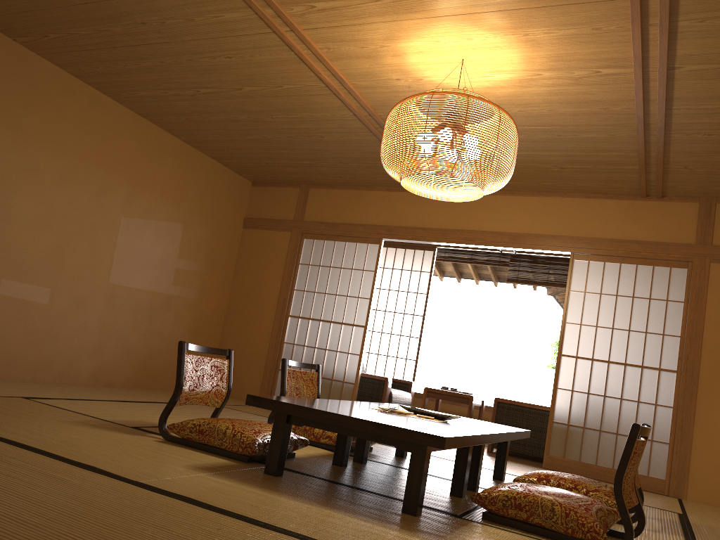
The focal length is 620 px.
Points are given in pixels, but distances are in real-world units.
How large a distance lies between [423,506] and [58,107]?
4.24 meters

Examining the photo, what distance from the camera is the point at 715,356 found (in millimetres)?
5054

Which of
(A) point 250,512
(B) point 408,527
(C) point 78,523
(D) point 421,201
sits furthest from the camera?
(D) point 421,201

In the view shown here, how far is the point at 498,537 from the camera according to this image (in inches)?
99.0

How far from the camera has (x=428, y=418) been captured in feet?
11.5

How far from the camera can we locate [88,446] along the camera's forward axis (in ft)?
9.36

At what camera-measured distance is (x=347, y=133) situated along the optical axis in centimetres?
531

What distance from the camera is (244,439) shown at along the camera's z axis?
317 cm

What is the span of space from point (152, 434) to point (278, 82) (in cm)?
260

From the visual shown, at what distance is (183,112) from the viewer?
5.49 m

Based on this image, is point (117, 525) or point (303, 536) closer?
point (117, 525)

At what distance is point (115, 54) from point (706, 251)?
16.2 ft

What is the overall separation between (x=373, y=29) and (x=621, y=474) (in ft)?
8.80

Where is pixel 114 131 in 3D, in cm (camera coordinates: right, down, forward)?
(-218, -134, 554)

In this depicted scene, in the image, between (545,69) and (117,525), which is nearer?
(117,525)

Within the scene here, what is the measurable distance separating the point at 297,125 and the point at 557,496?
369 centimetres

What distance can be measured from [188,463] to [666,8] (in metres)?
3.10

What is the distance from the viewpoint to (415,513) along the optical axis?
2.63m

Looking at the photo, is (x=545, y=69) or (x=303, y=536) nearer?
(x=303, y=536)

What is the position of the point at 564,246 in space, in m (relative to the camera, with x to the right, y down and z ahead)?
(1.88, -0.33, 5.71)

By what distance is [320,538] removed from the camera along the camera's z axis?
2048mm

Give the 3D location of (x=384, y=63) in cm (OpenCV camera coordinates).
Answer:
(16, -140, 399)

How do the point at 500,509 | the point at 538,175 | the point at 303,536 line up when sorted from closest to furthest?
1. the point at 303,536
2. the point at 500,509
3. the point at 538,175
